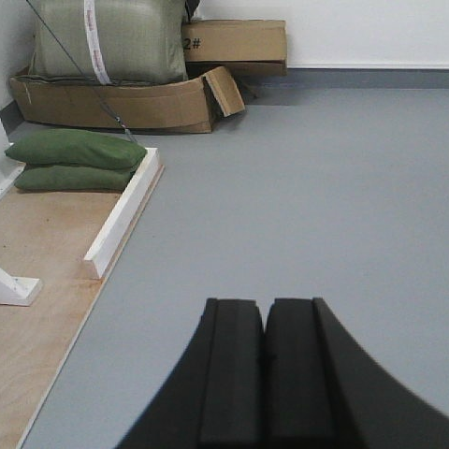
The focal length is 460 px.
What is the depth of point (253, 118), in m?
2.27
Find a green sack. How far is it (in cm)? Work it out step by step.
Pixel: (50, 147)
Edges: (14, 144), (145, 153)
Span in the image = sqrt((145 - 14)**2 + (153 - 144)**2) = 131 px
True span ~ 46.5 cm
Depth = focal length * true span / span in the image = 460 * 46.5 / 131 = 163.3 cm
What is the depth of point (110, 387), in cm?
110.9
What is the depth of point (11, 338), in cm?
121.8
